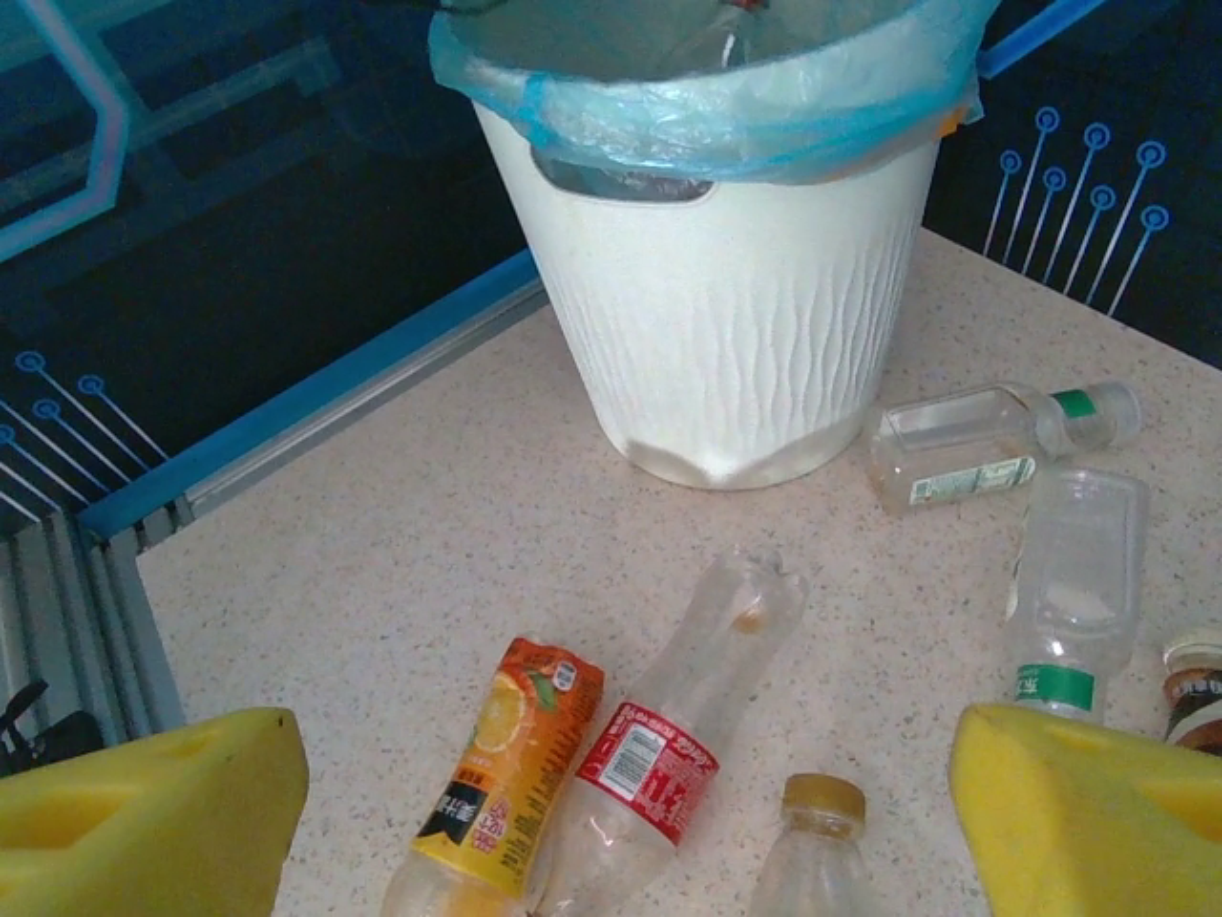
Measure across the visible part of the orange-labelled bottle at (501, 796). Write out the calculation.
Real size ≈ 5.5 cm
Edges: (453, 772), (549, 820)
Size in pixels = sqrt((549 - 453)^2 + (820 - 772)^2) = 107 px
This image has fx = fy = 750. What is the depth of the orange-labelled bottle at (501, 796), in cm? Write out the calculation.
Depth = focal length * real size / size in pixels = 750 * 5.5 / 107 = 38.6 cm
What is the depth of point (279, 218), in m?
0.606
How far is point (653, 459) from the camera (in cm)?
52.5
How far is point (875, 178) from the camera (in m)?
0.335
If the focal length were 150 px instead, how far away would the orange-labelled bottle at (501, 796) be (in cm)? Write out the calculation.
Depth = focal length * real size / size in pixels = 150 * 5.5 / 107 = 7.7 cm
